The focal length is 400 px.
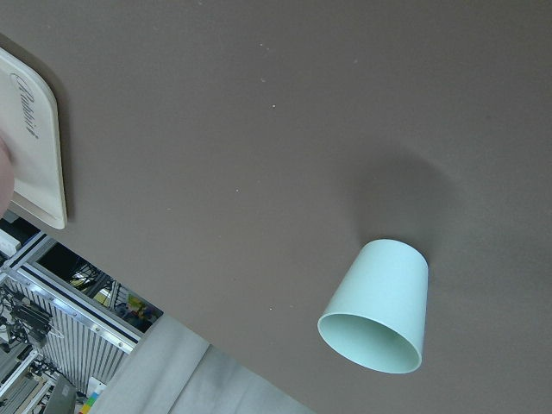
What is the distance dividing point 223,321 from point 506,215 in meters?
0.445

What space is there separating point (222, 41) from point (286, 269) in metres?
0.243

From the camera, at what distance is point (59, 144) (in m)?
0.445

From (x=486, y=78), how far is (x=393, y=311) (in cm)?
15.4

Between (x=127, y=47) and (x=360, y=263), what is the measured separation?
0.247 m

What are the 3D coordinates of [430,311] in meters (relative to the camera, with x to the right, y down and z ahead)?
(0.144, 0.095, 0.373)

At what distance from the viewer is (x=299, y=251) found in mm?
397

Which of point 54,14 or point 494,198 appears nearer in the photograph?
point 494,198

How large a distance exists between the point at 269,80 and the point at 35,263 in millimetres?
1210

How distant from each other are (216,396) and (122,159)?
3.266 feet

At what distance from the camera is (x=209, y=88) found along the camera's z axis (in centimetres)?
30.1

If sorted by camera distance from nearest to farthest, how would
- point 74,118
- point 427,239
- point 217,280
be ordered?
point 427,239
point 74,118
point 217,280

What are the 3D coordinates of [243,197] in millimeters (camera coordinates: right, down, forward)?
(-31, -11, 375)

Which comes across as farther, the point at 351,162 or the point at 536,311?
the point at 536,311

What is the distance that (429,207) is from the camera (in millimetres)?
290

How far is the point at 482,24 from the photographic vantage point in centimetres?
19.7

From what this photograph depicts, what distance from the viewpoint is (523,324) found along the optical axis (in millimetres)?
331

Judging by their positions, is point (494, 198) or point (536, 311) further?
point (536, 311)

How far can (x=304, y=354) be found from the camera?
0.566m

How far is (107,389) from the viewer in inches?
43.13

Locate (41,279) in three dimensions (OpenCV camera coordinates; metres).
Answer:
(-0.701, 0.211, 1.196)

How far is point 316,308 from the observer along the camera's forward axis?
1.510 ft

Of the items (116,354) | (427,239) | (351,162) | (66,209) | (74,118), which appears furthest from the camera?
(116,354)
